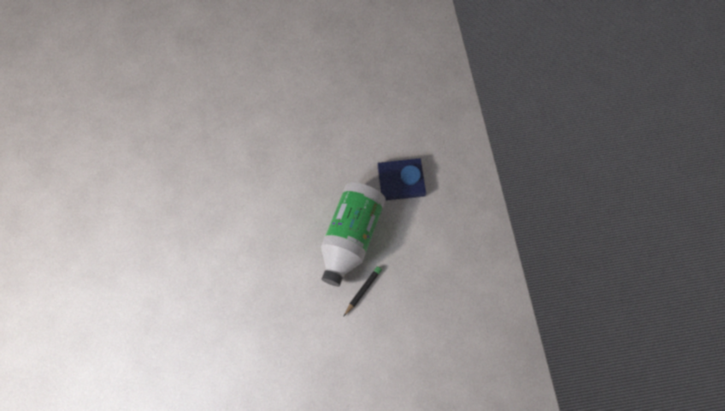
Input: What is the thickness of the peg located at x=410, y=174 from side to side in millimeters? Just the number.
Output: 31
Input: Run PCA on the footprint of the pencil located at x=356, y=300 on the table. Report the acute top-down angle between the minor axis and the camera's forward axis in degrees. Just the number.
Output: 54
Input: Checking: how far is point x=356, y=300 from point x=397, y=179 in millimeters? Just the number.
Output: 207
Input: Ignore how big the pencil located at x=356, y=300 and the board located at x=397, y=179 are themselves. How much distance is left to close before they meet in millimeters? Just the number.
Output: 110
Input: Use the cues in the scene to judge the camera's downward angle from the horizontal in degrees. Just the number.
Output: 68
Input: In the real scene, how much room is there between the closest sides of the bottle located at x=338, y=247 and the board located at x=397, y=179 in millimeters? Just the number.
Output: 9
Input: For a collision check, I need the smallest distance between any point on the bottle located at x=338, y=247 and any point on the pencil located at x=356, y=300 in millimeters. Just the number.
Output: 24
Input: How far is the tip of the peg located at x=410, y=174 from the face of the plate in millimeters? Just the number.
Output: 7
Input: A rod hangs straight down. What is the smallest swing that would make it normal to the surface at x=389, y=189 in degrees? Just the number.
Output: 0
